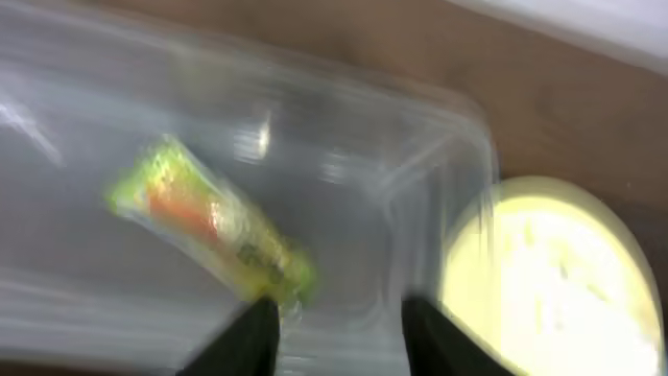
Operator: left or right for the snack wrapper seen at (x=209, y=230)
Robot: left
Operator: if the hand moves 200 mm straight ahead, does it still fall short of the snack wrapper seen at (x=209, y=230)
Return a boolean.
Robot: false
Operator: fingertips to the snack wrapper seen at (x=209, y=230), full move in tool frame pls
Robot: left 78 mm, down 43 mm, forward 106 mm
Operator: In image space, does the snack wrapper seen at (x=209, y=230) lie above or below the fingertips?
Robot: above
